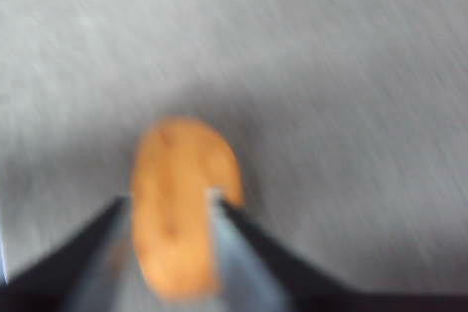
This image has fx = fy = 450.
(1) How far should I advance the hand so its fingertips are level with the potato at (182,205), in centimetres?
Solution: ~7.4 cm
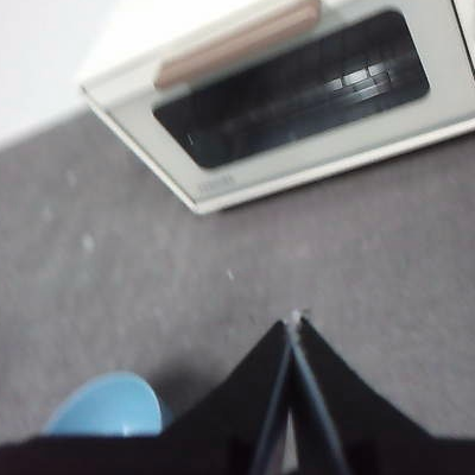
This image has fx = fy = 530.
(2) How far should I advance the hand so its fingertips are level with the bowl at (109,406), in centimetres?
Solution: ~23.6 cm
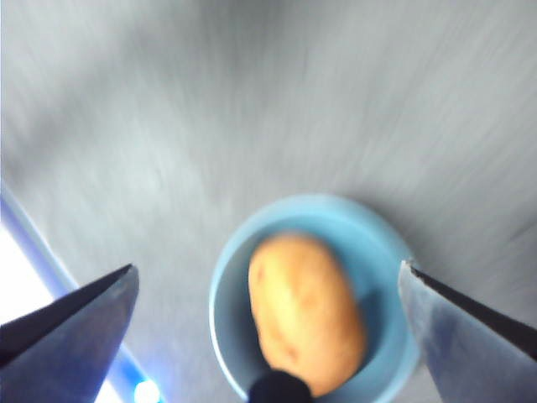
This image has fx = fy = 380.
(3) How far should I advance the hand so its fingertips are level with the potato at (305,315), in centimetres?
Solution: ~6.0 cm
